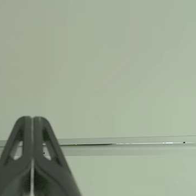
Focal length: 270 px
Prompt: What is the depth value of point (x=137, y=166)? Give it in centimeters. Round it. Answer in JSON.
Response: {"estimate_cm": 100}

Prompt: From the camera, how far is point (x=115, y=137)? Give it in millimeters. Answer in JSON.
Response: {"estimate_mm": 918}

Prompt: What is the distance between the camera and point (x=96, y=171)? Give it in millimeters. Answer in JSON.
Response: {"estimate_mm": 989}

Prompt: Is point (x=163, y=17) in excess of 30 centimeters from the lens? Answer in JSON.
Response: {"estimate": true}

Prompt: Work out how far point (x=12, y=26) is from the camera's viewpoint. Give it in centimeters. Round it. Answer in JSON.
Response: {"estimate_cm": 67}

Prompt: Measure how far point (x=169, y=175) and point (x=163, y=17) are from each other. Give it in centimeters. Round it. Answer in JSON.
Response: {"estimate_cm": 58}

